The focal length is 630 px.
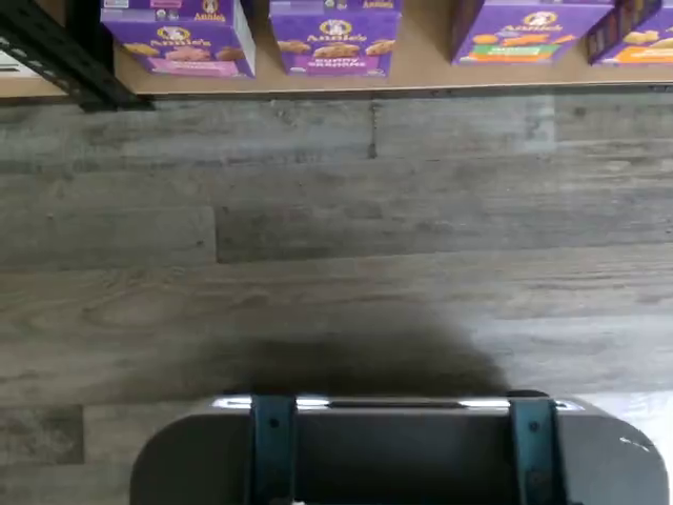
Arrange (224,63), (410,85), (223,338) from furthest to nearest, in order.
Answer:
(223,338) → (410,85) → (224,63)

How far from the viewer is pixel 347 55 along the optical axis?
30.62 inches

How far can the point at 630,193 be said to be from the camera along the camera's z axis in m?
0.93

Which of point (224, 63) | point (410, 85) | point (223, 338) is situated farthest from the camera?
point (223, 338)

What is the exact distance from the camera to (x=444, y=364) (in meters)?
0.92

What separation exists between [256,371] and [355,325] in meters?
0.16

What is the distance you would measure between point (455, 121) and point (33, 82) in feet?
1.92

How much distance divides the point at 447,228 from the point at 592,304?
237mm

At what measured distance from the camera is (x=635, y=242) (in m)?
0.93

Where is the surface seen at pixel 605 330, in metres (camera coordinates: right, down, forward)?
(0.377, 0.097, 0.925)

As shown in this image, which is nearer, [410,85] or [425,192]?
[410,85]

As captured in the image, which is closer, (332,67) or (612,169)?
(332,67)

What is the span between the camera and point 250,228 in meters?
0.93

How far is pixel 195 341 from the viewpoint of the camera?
36.33 inches

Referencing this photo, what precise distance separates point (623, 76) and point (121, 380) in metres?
0.82

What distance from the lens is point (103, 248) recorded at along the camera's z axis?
3.042 feet

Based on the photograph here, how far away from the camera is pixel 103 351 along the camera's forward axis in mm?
922

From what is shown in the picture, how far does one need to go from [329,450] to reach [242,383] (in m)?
0.36

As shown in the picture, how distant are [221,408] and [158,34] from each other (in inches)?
15.99

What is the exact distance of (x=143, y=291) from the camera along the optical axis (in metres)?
0.93

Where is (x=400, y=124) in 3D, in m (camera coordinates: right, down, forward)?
(0.080, -0.205, 0.934)

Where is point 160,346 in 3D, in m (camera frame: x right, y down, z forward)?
(-0.269, 0.120, 0.923)
